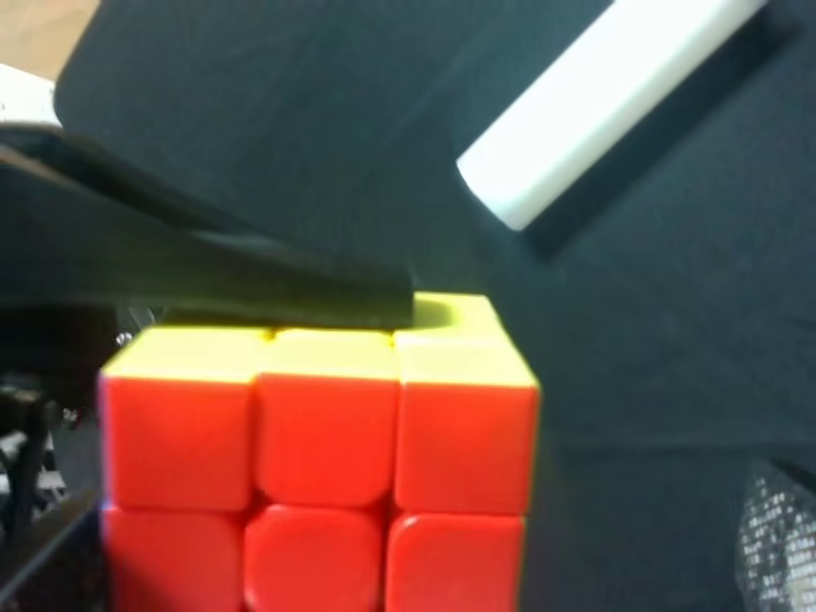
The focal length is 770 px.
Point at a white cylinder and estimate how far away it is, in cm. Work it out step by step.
Position in the image: (644, 45)
Edges: (571, 46), (640, 119)
Span in the image = √((640 - 571)² + (119 - 46)²) = 100 px
Actual span ≈ 4.5 cm
Depth = focal length · actual span / span in the image = 770 · 4.5 / 100 = 34.6 cm
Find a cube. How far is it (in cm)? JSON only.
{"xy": [451, 561], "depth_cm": 10.3}
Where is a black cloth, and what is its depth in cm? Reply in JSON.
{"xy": [655, 298], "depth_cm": 36.3}
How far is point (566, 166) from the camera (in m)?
0.355
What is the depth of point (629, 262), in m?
0.369
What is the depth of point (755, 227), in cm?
35.3
